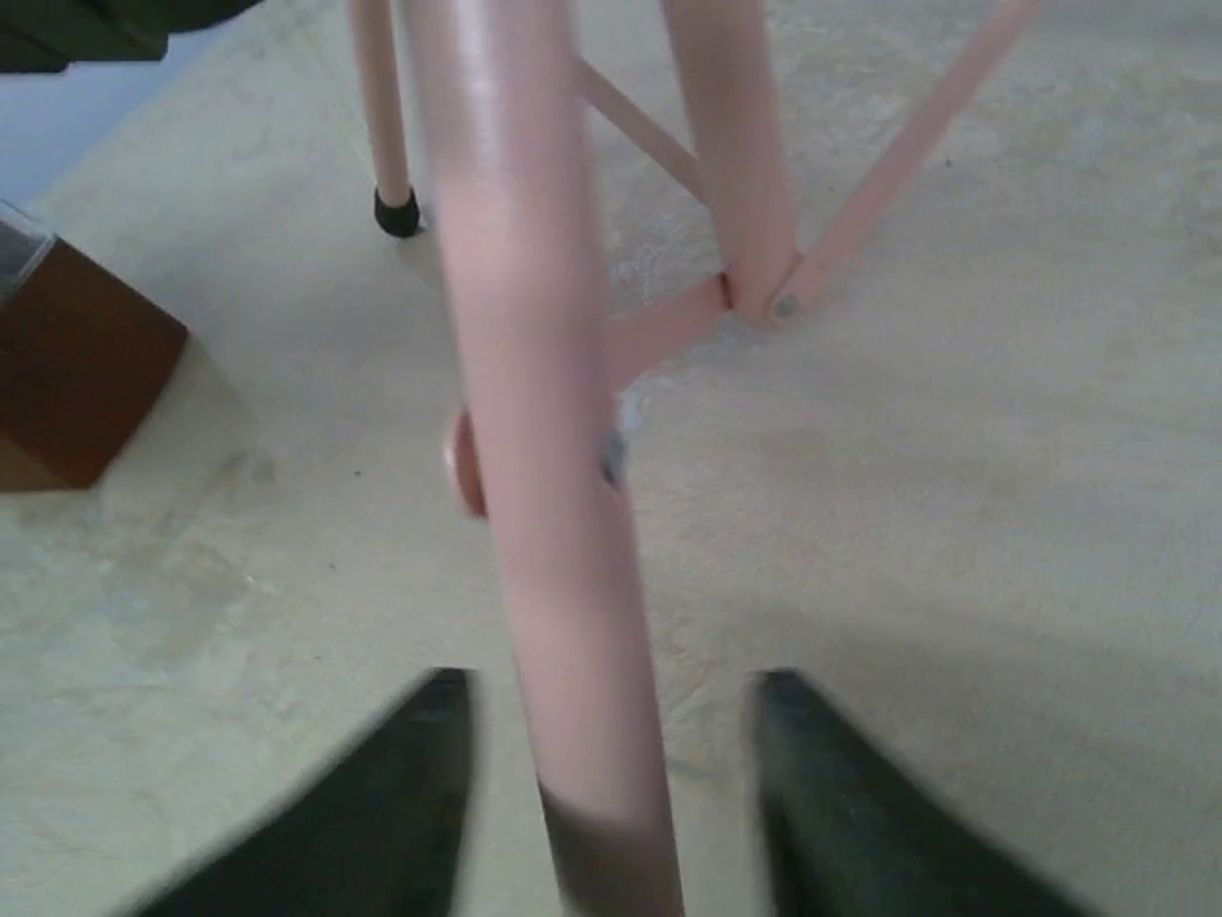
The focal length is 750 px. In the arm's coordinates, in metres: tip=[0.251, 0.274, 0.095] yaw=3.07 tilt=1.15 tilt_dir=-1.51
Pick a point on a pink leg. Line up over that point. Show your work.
Pink leg: pixel (493, 62)
Spot straight below the gripper: (616, 714)
Error right in the image ~ 0.012 m (measured in the arm's xy plane; from this camera angle, the point appears left of the landing spot)
Error up in the image ~ 0.026 m
Image right, in the arm's axes = (cos(yaw), sin(yaw)) = (cos(3.07), sin(3.07)) = (-0.997, 0.072)
Image up, in the arm's axes = (-sin(yaw), cos(yaw)) = (-0.072, -0.997)
Move = error right * image right + error up * image up = 0.012 * (-0.997, 0.072) + 0.026 * (-0.072, -0.997) = (-0.014, -0.025) m
New position = tip + move = (0.251, 0.274) + (-0.014, -0.025) = (0.237, 0.249) m
Distance to move = sqrt((-0.014)**2 + (-0.025)**2) = 0.029 m
Lined up before the move (within 0.02 m)? 0.029 >= 0.02, so no
